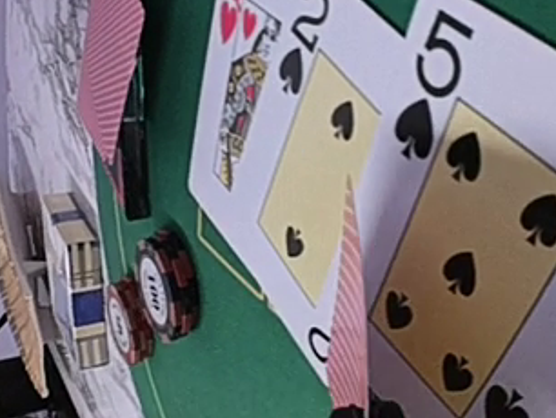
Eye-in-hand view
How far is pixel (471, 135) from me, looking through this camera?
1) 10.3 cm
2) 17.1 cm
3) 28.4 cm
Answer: 1
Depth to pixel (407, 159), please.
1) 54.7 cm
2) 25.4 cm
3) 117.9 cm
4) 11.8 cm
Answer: 4
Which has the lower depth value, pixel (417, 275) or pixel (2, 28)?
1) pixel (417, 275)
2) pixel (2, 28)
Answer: 1
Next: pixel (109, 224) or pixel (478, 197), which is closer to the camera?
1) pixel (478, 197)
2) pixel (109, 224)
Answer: 1
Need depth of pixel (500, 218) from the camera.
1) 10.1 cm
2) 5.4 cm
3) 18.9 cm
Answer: 1
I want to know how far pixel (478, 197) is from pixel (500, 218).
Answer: 0.6 cm
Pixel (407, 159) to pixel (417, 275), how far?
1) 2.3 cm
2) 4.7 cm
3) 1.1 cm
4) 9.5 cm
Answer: 1
